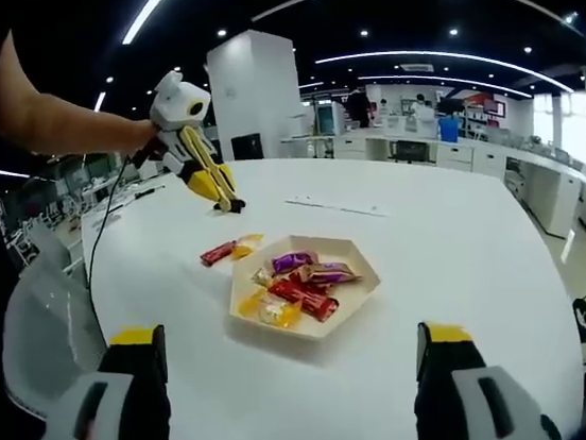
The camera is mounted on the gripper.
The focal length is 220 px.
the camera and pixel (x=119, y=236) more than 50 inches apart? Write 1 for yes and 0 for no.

0

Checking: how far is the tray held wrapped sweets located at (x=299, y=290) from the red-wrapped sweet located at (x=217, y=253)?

8.2 inches

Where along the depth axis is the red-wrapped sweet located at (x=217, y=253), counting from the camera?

16.7 inches

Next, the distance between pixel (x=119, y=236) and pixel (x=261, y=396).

29.7 inches

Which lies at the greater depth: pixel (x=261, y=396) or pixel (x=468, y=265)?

pixel (x=468, y=265)

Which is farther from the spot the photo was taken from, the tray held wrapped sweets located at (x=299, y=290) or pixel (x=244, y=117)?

pixel (x=244, y=117)

